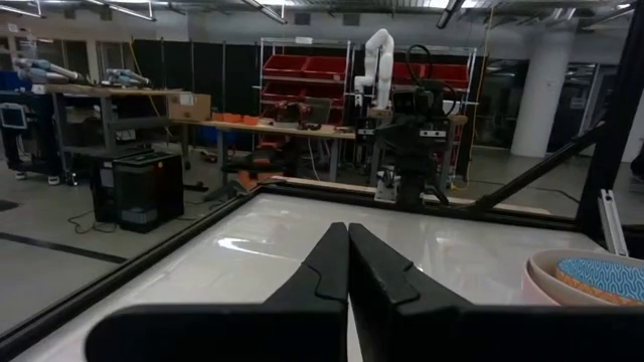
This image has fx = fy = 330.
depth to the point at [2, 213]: 2.5m
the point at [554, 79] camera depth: 4.4m
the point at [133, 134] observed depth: 3.6m
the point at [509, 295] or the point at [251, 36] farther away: the point at [251, 36]
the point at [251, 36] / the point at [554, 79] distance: 4.3m
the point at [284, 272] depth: 0.5m
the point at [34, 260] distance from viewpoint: 1.9m
